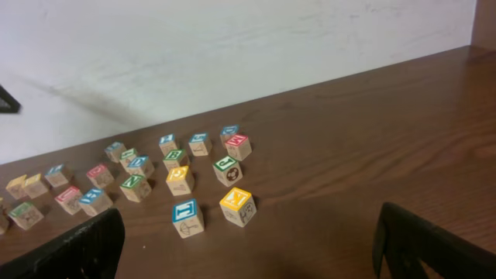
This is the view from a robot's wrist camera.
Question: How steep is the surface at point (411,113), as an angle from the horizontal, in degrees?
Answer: 0

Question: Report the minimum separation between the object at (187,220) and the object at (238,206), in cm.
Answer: 2.4

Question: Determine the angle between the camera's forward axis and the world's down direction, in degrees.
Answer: 59

